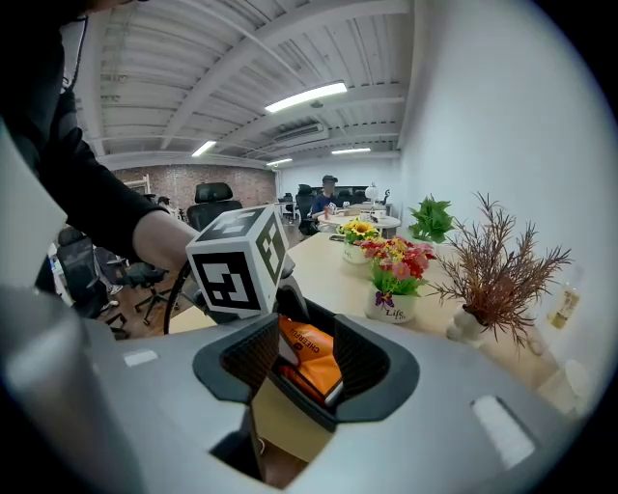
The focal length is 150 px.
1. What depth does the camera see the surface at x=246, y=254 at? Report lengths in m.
0.093m.
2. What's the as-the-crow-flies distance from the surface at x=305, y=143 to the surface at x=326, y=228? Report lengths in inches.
139.1in.
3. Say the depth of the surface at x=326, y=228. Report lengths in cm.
210.4cm.
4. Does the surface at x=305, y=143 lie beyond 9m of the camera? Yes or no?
No.
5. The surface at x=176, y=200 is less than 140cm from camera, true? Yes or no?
No.
